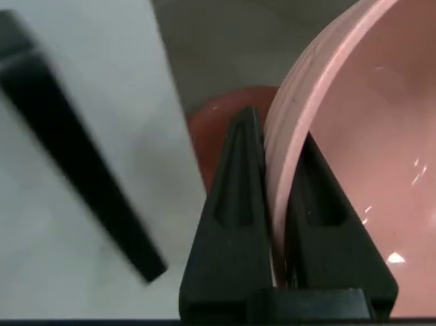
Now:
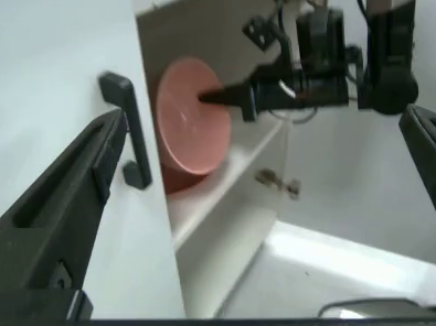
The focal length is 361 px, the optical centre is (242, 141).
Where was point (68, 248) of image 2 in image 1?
on the gripper
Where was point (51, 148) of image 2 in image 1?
out of view
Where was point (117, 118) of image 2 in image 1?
on the gripper
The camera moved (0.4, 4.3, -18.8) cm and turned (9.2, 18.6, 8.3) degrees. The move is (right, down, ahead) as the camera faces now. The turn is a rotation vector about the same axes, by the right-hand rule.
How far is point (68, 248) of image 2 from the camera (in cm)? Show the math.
Match in image 1: it moves with the camera, so can't triangulate
Depth: about 8.5 cm
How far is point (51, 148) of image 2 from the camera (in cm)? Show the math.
Match in image 1: out of view, so can't triangulate
Depth: about 20.8 cm
